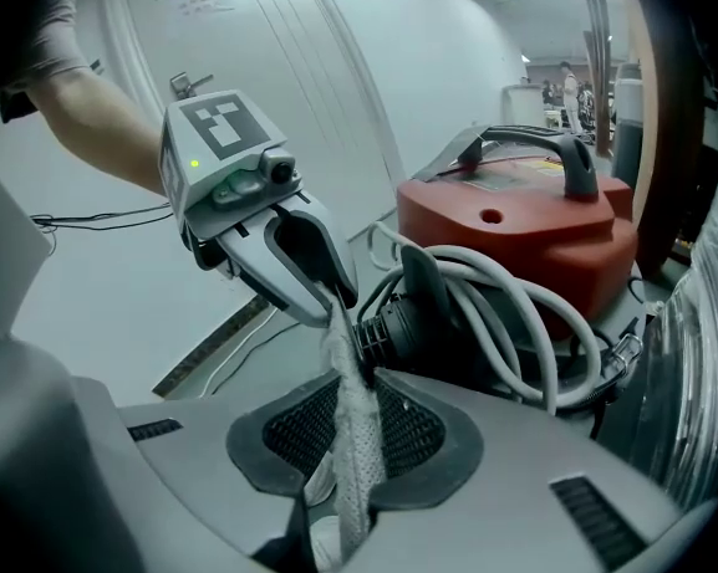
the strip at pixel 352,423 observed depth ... 9.9 cm
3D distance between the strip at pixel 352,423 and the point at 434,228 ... 13.1 cm
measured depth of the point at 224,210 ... 10.7 cm
